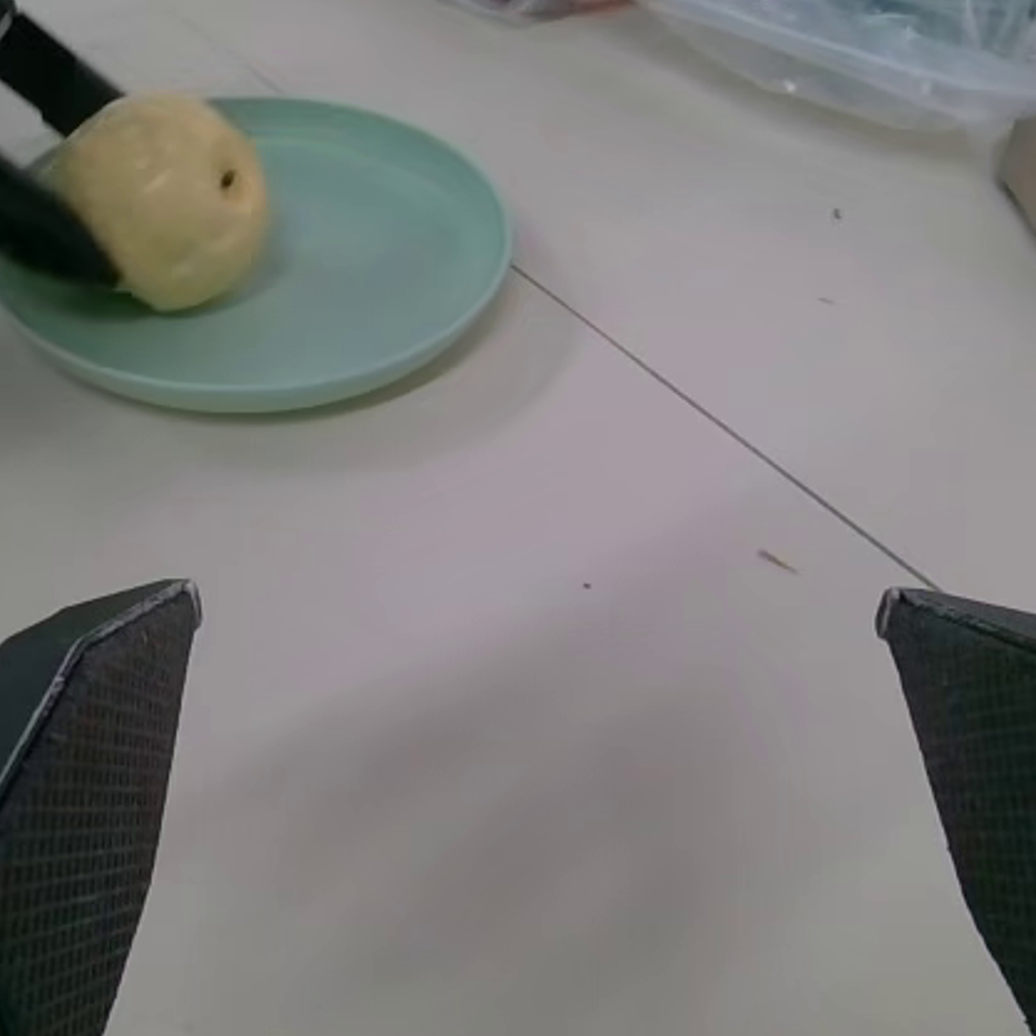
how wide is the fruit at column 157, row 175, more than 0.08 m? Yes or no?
no
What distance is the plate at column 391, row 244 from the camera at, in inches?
I'd estimate 15.4 in.
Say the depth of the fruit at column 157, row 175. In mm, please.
310 mm from the camera.
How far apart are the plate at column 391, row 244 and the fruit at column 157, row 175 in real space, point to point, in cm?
The distance is about 11.0 cm.
